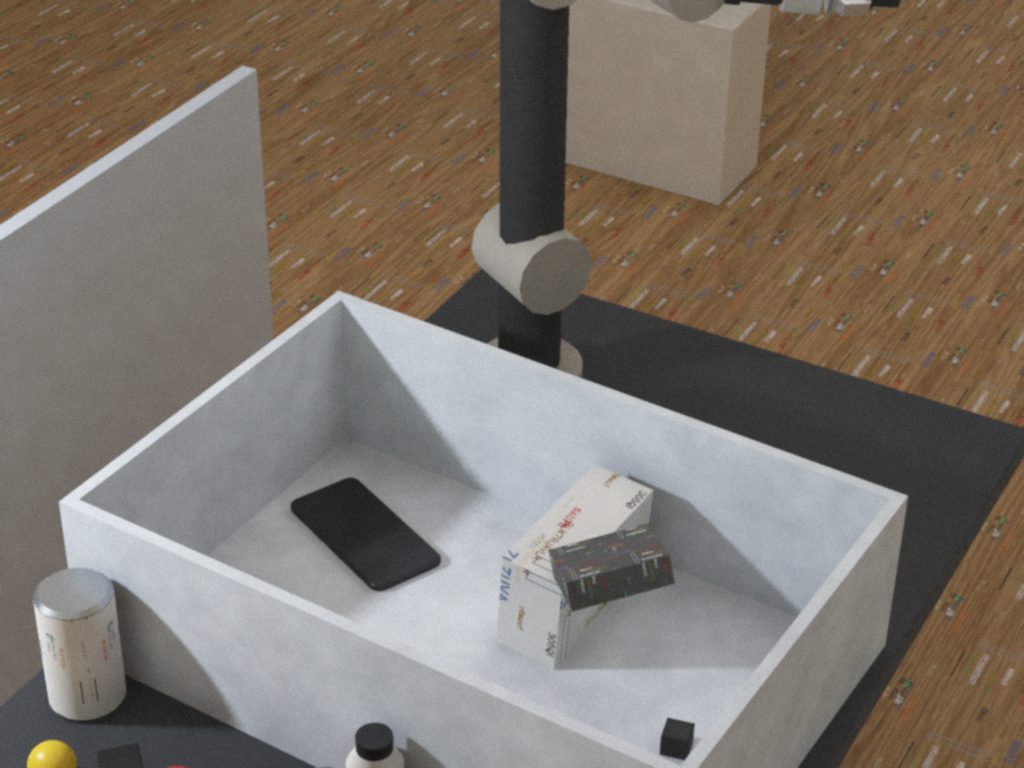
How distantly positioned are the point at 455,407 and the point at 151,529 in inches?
12.71

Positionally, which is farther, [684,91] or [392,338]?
[684,91]

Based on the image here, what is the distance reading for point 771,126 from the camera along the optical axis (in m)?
4.085

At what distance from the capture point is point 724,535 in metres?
1.901

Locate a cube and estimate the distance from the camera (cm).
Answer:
(677, 738), 173.7 cm

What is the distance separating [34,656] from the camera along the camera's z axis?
2.392 meters

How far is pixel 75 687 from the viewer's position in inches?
69.10

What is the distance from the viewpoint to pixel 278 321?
3.486m

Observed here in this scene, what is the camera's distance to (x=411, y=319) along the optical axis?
6.550 feet

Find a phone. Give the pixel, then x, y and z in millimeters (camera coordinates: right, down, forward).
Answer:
(365, 534), at (-139, 143, 1978)

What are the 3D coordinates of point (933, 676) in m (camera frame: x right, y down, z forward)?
(0.565, 0.392, 2.790)

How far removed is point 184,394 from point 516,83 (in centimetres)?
73.7

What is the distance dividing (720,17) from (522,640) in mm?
2044

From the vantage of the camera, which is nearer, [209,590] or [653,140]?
[209,590]

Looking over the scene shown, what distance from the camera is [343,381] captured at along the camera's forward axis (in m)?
2.078

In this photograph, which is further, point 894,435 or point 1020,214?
point 1020,214

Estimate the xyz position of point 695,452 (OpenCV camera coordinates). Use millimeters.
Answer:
(165, 62, 1871)

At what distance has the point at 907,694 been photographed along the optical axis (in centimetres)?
276.1

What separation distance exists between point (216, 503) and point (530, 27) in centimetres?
53.2
